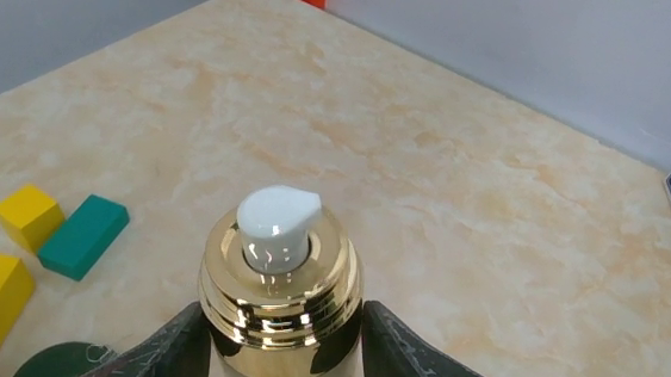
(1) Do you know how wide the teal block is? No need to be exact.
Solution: 27 mm
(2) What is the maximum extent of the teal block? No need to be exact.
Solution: 51 mm
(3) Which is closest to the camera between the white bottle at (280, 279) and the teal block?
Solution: the white bottle
